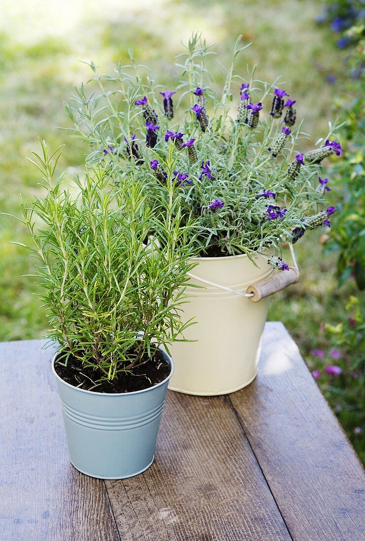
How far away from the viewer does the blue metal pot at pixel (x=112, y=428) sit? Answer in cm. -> 105.0 cm
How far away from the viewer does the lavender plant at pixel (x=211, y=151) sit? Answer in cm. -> 119.5 cm
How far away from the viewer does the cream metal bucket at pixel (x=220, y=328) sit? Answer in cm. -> 118.1 cm
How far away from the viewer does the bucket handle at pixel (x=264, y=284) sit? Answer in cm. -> 116.3 cm
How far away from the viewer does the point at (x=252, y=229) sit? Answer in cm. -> 117.4 cm
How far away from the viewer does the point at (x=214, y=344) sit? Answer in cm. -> 119.2 cm
